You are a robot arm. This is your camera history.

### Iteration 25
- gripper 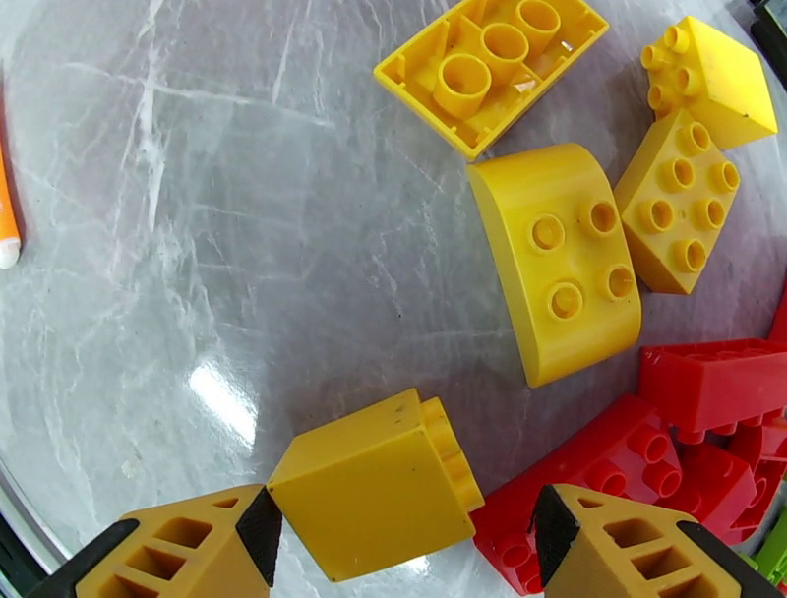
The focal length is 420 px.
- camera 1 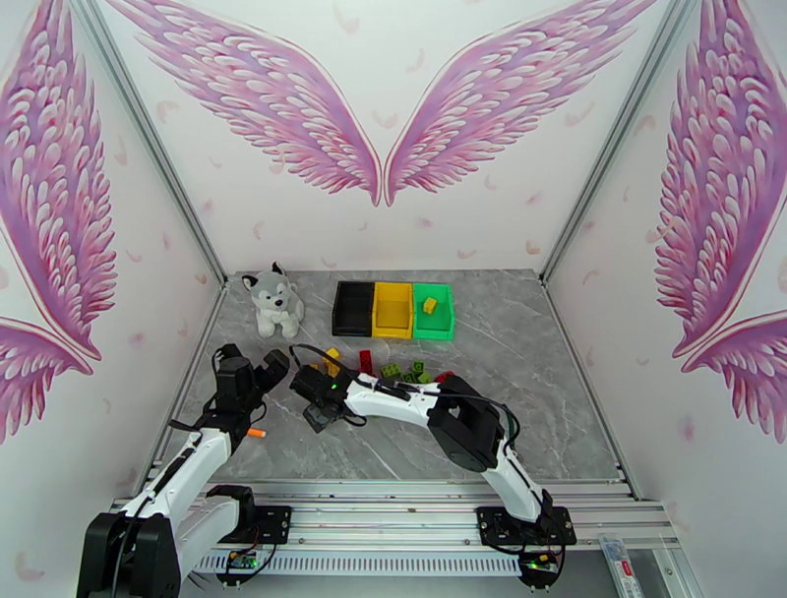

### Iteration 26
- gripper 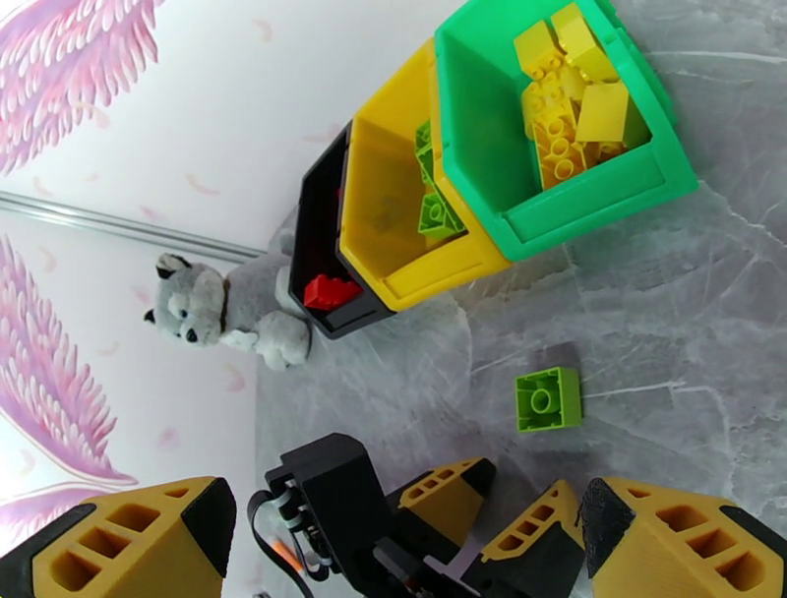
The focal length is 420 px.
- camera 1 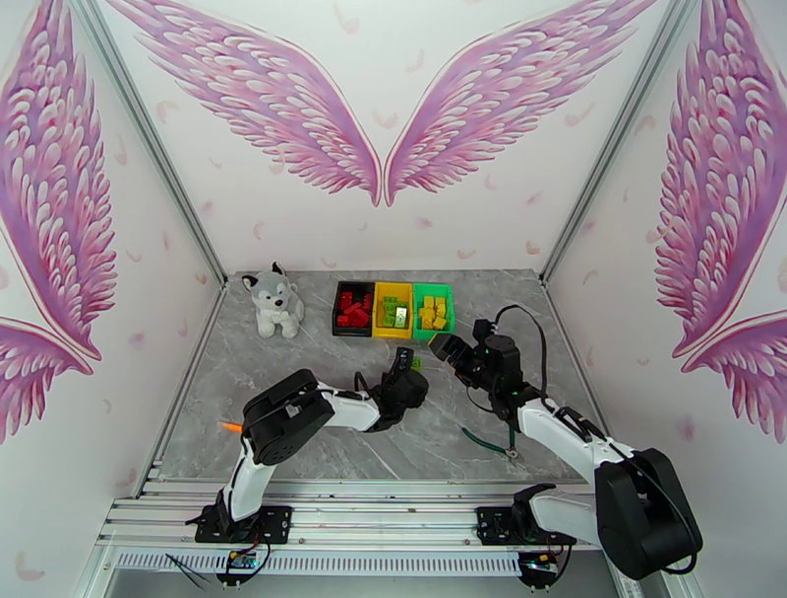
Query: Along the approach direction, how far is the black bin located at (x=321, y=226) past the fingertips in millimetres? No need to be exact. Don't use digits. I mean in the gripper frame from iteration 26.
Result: three hundred seventy-three millimetres
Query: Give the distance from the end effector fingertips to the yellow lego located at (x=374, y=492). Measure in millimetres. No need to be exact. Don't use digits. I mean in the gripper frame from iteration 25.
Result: sixteen millimetres
